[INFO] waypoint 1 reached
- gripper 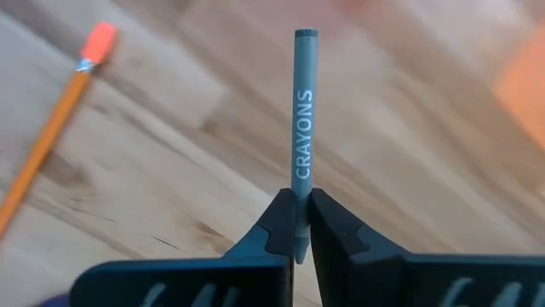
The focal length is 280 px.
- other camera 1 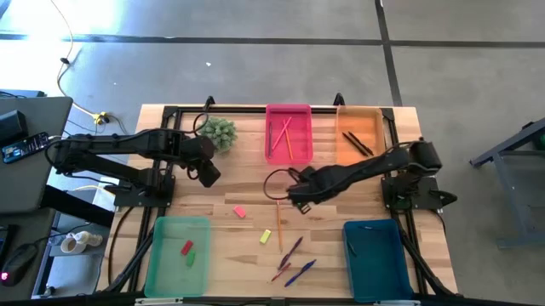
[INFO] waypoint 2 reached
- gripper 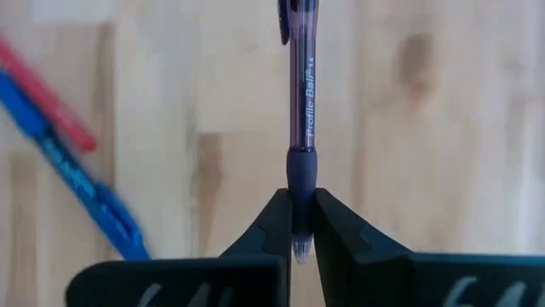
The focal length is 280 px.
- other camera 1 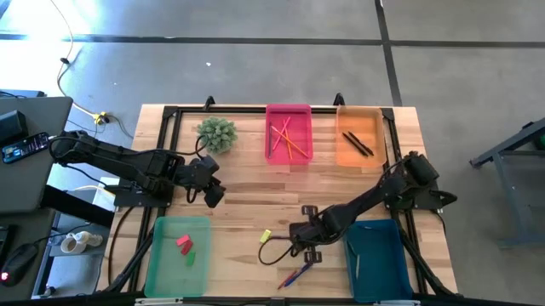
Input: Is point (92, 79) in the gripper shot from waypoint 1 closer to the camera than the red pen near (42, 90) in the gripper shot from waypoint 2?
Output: no
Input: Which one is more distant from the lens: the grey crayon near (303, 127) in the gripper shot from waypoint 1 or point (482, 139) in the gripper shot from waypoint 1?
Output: point (482, 139) in the gripper shot from waypoint 1
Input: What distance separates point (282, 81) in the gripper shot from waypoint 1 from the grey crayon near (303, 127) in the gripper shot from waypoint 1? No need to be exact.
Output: 11 cm
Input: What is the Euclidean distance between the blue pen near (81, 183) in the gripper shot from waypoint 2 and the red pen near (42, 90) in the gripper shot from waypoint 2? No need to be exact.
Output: 5 cm
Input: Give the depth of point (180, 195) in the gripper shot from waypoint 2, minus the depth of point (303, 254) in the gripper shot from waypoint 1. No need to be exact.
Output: 5 cm
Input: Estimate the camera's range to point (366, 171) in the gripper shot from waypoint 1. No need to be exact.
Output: 21 cm
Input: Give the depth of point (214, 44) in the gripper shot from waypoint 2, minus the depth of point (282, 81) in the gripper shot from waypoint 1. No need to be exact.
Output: -5 cm
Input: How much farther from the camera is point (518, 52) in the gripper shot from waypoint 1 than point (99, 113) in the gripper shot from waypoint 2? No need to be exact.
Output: 7 cm
